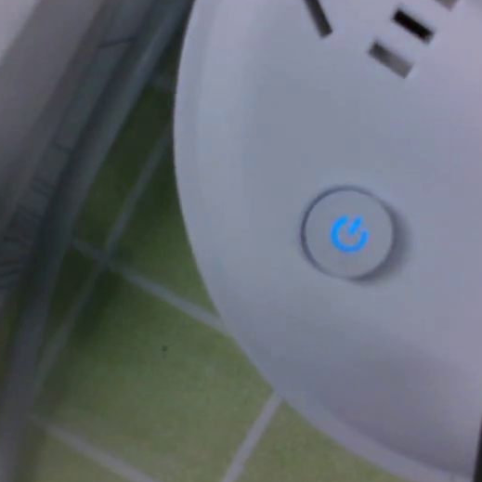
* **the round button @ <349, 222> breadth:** 1.5 centimetres
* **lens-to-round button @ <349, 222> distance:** 14.4 centimetres
